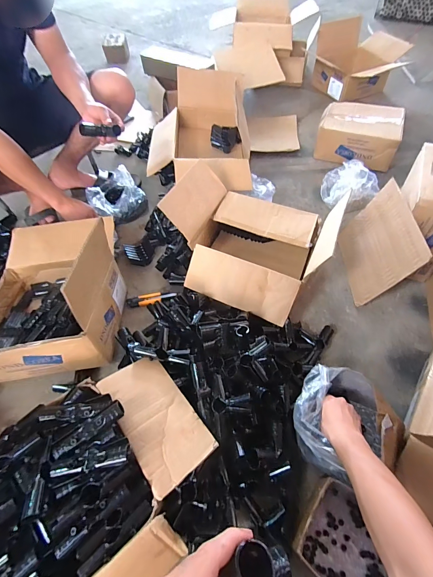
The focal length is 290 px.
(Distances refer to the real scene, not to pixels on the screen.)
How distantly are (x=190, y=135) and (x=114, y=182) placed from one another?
1.252 feet

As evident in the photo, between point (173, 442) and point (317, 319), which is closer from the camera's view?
point (173, 442)

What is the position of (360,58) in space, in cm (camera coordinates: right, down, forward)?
(93.5, -149.0, 181.5)

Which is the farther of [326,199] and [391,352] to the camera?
[326,199]

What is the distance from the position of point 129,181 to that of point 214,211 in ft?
1.26

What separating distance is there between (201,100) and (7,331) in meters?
1.10

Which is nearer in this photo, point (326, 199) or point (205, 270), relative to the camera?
point (205, 270)

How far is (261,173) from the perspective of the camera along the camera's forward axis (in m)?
1.30

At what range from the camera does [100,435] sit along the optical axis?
56.1cm

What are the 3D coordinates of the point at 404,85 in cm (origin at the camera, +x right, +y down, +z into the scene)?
(117.8, -127.2, 174.1)

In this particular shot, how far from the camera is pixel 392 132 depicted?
116.4 cm

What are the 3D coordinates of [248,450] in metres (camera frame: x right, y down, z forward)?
(0.065, 0.328, 0.595)

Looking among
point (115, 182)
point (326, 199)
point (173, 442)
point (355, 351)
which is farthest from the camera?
point (115, 182)

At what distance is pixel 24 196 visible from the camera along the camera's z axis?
1162 millimetres

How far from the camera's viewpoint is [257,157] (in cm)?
137.1

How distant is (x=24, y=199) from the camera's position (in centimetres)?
116.3

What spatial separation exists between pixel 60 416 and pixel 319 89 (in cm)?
202.4

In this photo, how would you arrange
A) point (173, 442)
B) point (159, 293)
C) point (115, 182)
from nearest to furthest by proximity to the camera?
point (173, 442), point (159, 293), point (115, 182)

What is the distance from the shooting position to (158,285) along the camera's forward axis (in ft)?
3.14

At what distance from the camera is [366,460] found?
0.45 m

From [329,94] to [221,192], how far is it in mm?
1248

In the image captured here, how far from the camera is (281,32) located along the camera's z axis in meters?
1.48

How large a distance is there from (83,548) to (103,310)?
448mm
